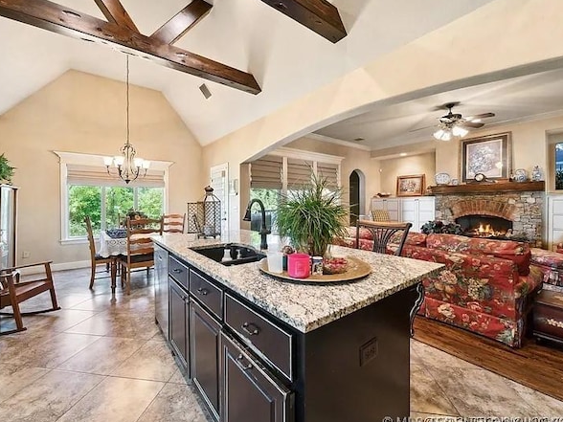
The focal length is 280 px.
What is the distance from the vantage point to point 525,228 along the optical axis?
5.55 metres

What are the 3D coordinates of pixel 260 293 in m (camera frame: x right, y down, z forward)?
(-0.08, 0.33, 1.13)

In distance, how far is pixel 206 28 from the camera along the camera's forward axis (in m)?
3.86

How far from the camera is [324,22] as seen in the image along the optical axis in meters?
2.53

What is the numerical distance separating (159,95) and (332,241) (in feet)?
20.2

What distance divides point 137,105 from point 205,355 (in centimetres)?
587

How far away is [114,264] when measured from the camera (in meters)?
4.05

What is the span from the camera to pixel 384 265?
1.64 metres

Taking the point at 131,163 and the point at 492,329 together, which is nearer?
the point at 492,329

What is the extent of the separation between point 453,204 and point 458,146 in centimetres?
135

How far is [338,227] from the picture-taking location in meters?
1.44

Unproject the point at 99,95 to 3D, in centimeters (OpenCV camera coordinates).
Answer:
(-364, -231, 544)

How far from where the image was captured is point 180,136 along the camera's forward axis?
21.1 ft

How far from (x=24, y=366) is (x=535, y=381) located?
12.6ft

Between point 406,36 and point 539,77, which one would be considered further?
point 539,77

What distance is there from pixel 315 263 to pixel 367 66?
2.48 metres

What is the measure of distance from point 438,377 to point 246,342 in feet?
5.55

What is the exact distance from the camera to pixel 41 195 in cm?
497

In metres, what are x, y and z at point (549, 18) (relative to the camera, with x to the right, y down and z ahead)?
(1.79, -1.29, 1.87)

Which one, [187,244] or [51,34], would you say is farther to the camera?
[51,34]

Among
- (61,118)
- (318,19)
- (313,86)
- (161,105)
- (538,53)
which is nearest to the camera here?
(538,53)

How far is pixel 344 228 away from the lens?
58.8 inches

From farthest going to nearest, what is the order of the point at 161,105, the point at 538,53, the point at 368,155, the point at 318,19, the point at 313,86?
the point at 368,155 → the point at 161,105 → the point at 313,86 → the point at 318,19 → the point at 538,53
